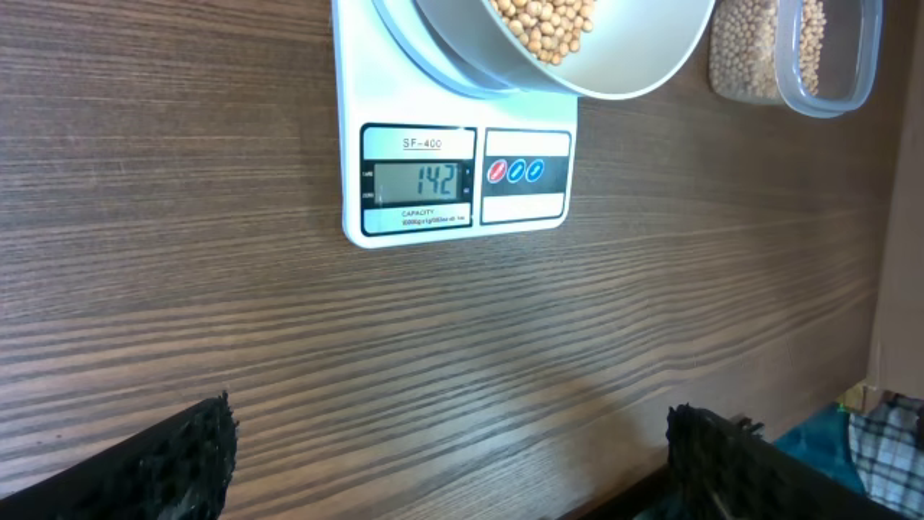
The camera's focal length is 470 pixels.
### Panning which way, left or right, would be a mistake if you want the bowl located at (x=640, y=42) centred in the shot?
left

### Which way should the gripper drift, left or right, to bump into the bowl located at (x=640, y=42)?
right

